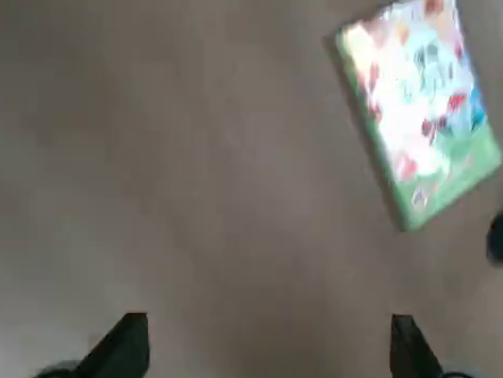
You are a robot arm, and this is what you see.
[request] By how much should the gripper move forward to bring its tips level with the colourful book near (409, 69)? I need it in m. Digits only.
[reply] 0.336
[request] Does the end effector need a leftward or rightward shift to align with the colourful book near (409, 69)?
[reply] right
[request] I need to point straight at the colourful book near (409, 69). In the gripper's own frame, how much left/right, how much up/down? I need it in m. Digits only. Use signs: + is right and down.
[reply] (0.134, -0.143)
